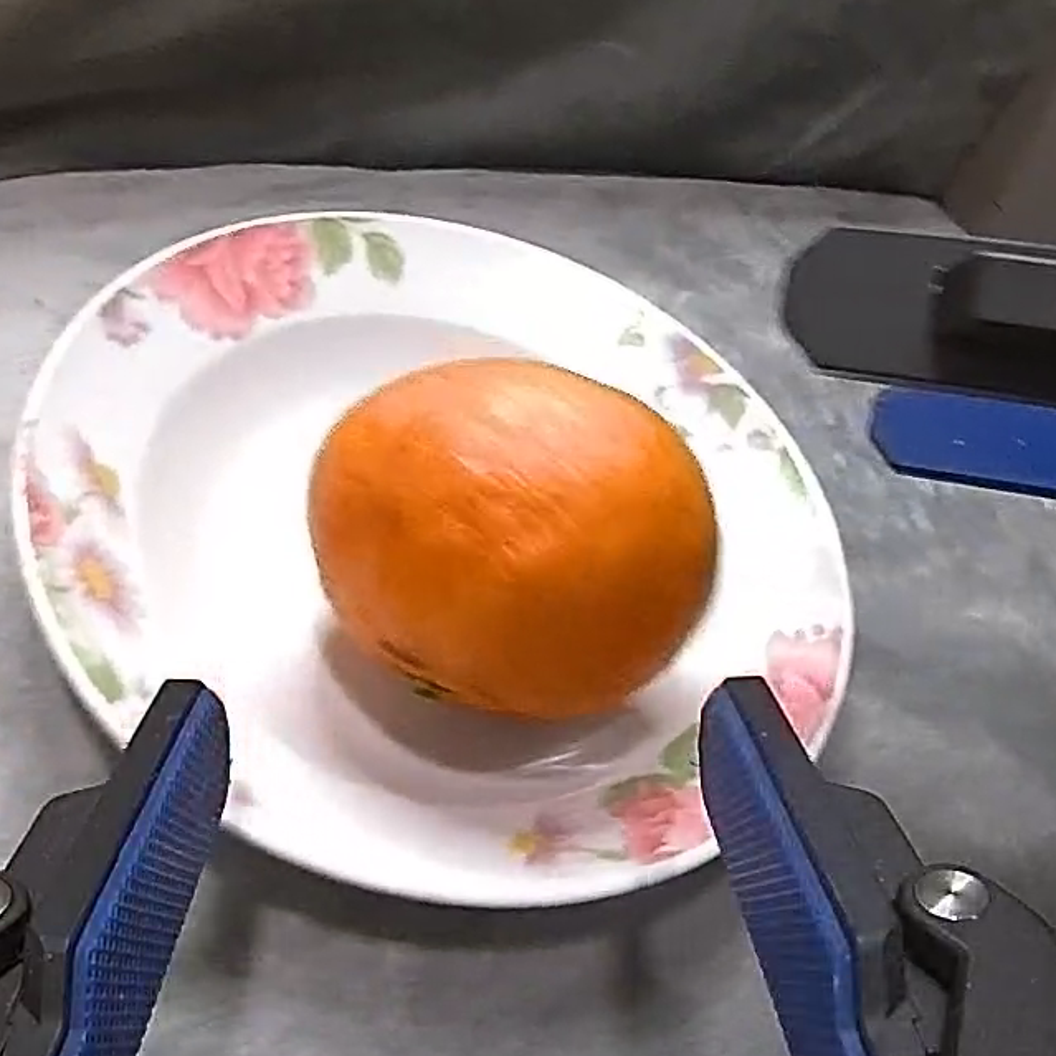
grip width for the smooth orange at (x=511, y=528): 7 cm.
distance from camera to the smooth orange at (x=511, y=528): 15 cm.
